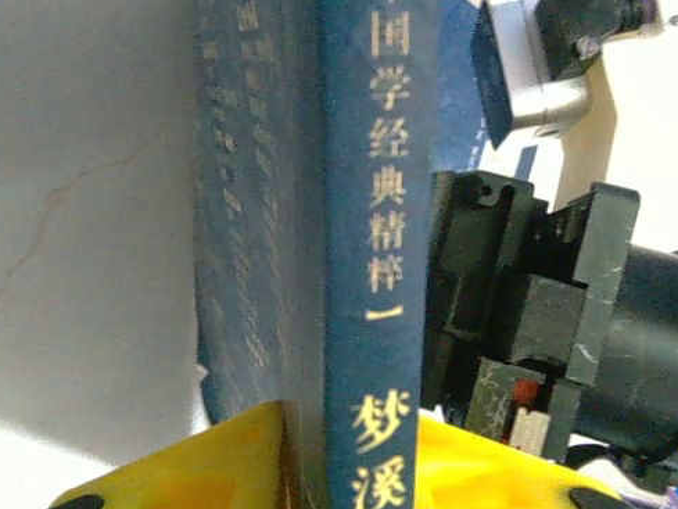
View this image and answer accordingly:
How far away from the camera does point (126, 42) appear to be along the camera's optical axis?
131 mm

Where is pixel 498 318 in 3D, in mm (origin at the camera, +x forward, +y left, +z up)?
(129, -37, -15)

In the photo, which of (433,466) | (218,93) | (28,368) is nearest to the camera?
(433,466)

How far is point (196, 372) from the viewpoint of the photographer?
7.08 inches

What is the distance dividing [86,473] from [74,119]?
0.329 ft

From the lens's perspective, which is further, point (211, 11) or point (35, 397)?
point (35, 397)

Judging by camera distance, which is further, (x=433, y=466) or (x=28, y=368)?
(x=28, y=368)

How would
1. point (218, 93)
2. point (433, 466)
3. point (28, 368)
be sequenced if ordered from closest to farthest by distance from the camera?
point (433, 466) → point (218, 93) → point (28, 368)

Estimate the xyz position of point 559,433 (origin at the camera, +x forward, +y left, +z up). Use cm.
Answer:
(11.6, -4.6, -3.7)

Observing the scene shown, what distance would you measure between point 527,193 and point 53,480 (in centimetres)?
14.8

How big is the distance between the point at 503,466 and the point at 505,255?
2.85 inches

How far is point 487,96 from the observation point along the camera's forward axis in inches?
6.42

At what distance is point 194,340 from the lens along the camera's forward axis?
176mm

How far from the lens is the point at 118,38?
129mm

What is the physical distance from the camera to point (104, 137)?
0.133m

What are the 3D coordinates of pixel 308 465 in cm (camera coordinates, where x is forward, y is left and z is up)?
(5.9, 0.3, -2.2)

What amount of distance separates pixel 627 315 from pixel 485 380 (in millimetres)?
42

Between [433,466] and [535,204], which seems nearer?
[433,466]

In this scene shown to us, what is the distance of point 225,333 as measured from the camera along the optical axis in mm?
127

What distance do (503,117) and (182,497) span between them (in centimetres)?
12.8

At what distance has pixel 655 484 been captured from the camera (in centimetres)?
14.3

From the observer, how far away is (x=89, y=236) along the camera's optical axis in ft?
0.452

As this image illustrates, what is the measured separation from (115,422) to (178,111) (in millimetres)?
92
